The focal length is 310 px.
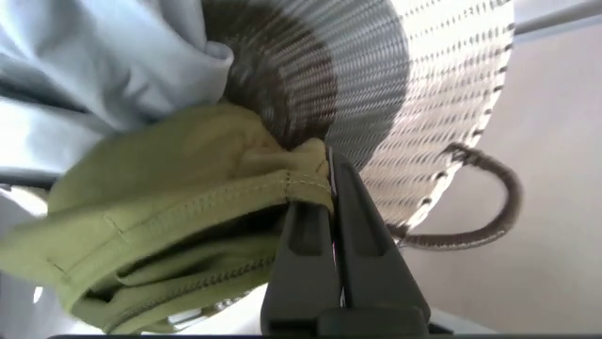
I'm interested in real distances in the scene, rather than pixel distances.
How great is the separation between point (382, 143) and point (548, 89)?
0.603 meters

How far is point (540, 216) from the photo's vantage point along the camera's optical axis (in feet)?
2.192

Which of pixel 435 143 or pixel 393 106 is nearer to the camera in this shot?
pixel 435 143

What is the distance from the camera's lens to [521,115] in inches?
30.20

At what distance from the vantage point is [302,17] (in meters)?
0.520

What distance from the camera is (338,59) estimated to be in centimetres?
58.3

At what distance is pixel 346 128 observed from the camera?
0.543m

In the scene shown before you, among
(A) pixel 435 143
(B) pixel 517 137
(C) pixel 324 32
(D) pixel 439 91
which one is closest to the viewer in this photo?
(A) pixel 435 143

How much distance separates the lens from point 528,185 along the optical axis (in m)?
0.703

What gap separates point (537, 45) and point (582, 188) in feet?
1.363

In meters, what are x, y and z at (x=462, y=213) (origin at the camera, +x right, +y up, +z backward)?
(0.426, -0.111, -0.797)

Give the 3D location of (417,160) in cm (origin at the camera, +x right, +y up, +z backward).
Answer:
(13.4, 1.2, -34.8)

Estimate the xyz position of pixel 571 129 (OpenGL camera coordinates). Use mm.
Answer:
(612, 94, -679)

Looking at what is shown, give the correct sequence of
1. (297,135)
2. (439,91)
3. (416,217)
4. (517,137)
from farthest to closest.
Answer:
(517,137)
(297,135)
(439,91)
(416,217)

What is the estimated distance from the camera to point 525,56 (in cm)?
81.8

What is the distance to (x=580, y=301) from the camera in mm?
576

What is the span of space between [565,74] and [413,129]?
2.003 feet

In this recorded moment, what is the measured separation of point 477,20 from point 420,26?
76 mm

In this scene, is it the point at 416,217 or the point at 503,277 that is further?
the point at 503,277

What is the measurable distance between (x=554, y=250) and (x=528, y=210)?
0.096 metres

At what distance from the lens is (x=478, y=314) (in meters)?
0.695

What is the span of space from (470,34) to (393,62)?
4.80 inches
